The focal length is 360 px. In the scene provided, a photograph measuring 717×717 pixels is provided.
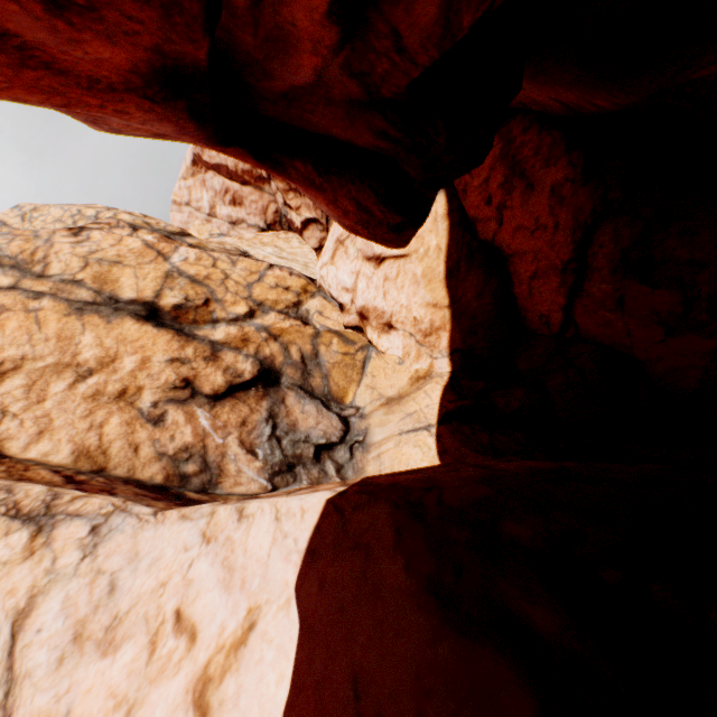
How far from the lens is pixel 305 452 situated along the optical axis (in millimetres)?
14016

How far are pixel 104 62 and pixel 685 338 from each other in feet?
39.3

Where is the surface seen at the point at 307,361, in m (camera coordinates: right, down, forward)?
(-2.24, 0.12, 15.75)

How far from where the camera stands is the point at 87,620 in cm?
610

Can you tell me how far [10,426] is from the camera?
10.8 metres

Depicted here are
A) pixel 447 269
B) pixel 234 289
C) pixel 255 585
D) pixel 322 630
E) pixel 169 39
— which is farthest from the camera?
pixel 234 289

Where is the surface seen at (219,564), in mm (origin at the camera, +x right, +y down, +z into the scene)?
(-2173, 3203, 5586)

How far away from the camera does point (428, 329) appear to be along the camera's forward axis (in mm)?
14273

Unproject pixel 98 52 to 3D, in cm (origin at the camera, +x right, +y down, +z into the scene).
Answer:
(-140, -165, 193)

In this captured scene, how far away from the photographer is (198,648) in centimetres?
457

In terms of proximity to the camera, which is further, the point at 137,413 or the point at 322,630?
the point at 137,413

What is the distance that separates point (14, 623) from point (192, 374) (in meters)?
8.60

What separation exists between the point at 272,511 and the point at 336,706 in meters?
2.85

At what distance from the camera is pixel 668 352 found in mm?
9305

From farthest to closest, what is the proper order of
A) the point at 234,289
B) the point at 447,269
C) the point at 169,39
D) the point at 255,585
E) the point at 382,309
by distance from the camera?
the point at 234,289, the point at 382,309, the point at 447,269, the point at 255,585, the point at 169,39

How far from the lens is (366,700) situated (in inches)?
128

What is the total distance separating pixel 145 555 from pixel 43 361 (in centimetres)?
919

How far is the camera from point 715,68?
6844 millimetres

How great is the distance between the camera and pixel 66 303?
531 inches

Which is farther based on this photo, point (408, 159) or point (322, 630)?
point (408, 159)

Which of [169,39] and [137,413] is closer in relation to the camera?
[169,39]

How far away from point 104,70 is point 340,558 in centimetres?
487

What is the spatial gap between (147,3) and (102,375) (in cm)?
1369
